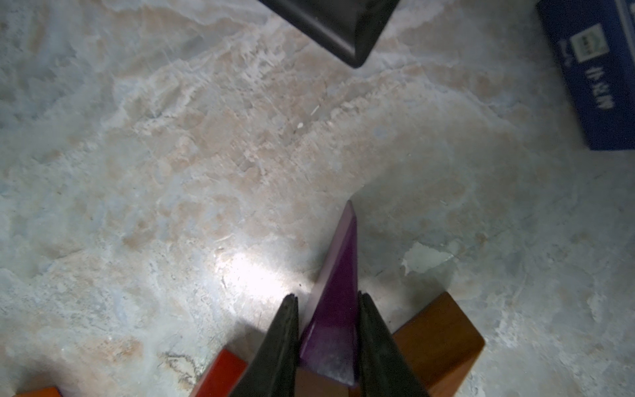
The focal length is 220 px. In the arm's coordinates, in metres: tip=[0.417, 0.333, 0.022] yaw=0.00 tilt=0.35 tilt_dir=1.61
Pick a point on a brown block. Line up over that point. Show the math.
Brown block: pixel (437, 336)
Where the gripper would land: (324, 323)
Gap right in the picture: about 0.046 m
Gap up in the picture: about -0.003 m
Picture right, in the arm's axes = (cos(yaw), sin(yaw)) = (cos(0.00), sin(0.00)) = (1.000, 0.000)
Picture up, in the arm's axes = (-sin(yaw), cos(yaw)) = (0.000, 1.000)
Move = gap right * picture right + gap up * picture up = 0.046 * (1.000, 0.000) + (-0.003) * (0.000, 1.000) = (0.046, -0.003) m
New position = tip + move = (0.417, 0.333) + (0.046, -0.003) = (0.463, 0.330) m
Length of the move = sqrt(0.046^2 + (-0.003)^2) = 0.046 m
Already lined up (within 0.02 m)? 0.046 >= 0.02, so no
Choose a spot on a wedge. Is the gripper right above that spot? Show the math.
Wedge: pixel (338, 275)
Where the gripper would land: (324, 323)
Gap right in the picture: about 0.005 m
Gap up in the picture: about 0.024 m
Picture right, in the arm's axes = (cos(yaw), sin(yaw)) = (cos(0.00), sin(0.00)) = (1.000, 0.000)
Picture up, in the arm's axes = (-sin(yaw), cos(yaw)) = (0.000, 1.000)
Move = gap right * picture right + gap up * picture up = 0.005 * (1.000, 0.000) + 0.024 * (0.000, 1.000) = (0.005, 0.024) m
New position = tip + move = (0.417, 0.333) + (0.005, 0.024) = (0.422, 0.357) m
Length of the move = sqrt(0.005^2 + 0.024^2) = 0.025 m
Lined up (within 0.02 m)? 0.025 >= 0.02, so no
